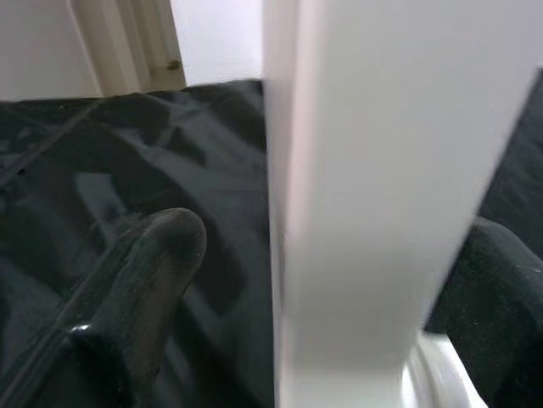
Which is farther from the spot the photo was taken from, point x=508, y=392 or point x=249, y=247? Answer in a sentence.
The more distant is point x=249, y=247.

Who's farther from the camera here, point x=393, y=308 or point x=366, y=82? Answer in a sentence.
My answer is point x=393, y=308.

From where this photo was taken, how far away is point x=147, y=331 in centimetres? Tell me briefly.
Close to 6.5 cm.

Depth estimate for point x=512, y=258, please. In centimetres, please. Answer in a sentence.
I'd say 6.3 cm.

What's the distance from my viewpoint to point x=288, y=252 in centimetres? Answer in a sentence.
I'd estimate 6.9 cm.

